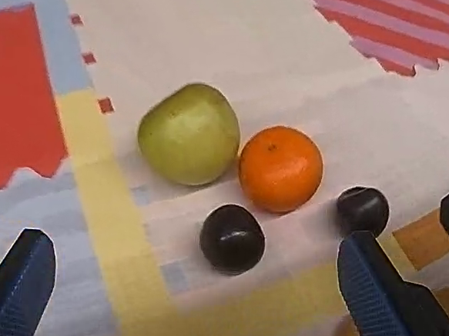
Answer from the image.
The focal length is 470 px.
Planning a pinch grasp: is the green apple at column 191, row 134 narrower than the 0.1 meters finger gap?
yes
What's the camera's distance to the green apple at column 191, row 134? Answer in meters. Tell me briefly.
The distance between the lens and the green apple at column 191, row 134 is 0.215 meters.
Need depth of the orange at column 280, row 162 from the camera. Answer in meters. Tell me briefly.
The range from the camera to the orange at column 280, row 162 is 0.215 meters.
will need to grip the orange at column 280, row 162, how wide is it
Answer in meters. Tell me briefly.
The estimated width of the orange at column 280, row 162 is 0.041 meters.
